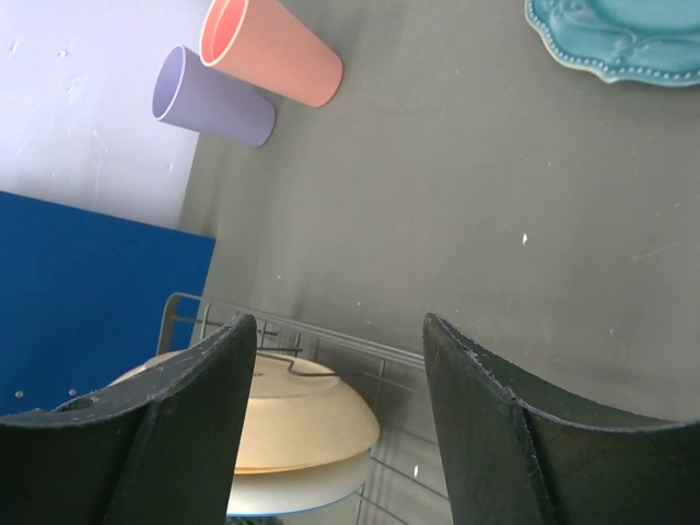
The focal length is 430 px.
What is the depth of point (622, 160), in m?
0.25
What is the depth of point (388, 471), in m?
0.33
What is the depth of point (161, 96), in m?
0.50
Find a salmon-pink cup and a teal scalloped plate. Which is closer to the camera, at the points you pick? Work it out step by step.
Salmon-pink cup: pixel (256, 43), depth: about 37.9 cm
Teal scalloped plate: pixel (642, 41), depth: about 24.2 cm
Compare the depths: 24.2 < 37.9
Answer: teal scalloped plate
